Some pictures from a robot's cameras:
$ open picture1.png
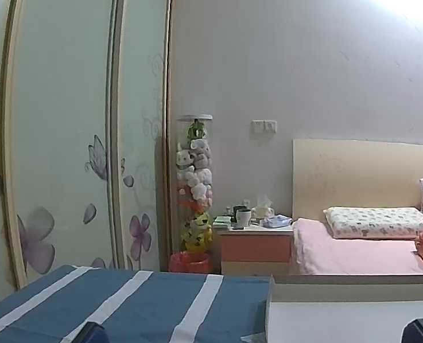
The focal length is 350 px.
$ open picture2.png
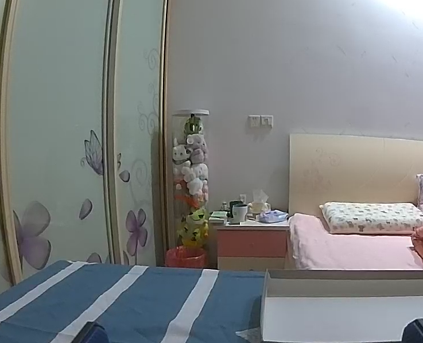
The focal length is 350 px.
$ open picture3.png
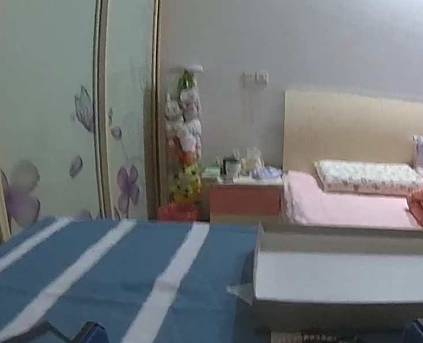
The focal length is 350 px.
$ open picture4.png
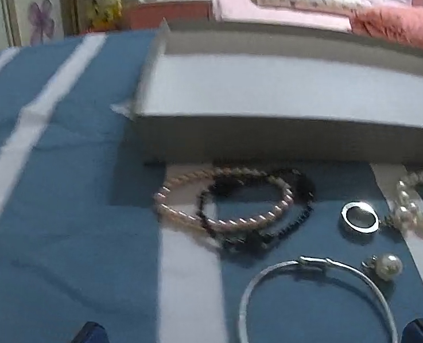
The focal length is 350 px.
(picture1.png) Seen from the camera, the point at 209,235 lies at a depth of 7.3 ft.
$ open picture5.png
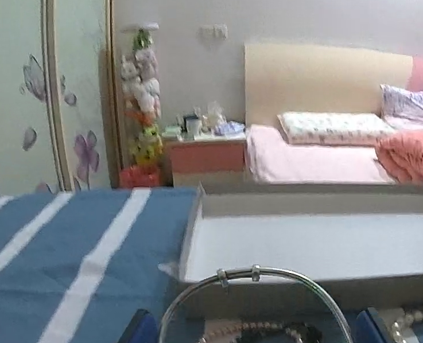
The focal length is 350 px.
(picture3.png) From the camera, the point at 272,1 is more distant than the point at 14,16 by 4.3 ft.
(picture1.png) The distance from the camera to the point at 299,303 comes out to 1.5 ft.
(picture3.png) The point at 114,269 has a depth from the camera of 1.3 ft.
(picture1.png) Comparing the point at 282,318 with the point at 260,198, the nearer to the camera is the point at 282,318.
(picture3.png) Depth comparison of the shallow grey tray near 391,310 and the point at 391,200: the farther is the point at 391,200.
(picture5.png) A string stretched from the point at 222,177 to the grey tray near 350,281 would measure 6.1 ft.
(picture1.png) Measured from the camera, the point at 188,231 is 7.5 ft away.
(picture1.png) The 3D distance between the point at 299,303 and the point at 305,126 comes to 6.6 ft.
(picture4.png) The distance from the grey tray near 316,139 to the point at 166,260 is 0.4 ft.
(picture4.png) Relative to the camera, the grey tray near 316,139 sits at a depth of 0.7 ft.
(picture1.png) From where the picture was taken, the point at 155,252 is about 7.3 ft away.
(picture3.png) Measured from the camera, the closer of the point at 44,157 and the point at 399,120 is the point at 44,157.
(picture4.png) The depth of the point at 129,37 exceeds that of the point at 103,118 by 0.5 ft.
